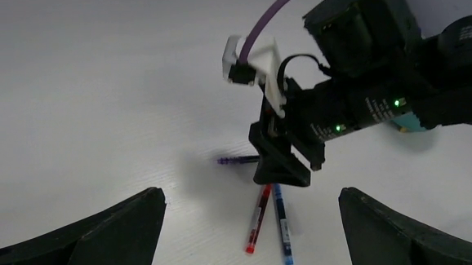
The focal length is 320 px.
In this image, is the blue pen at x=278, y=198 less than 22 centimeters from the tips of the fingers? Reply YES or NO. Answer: NO
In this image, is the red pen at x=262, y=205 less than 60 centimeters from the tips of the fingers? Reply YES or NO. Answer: YES
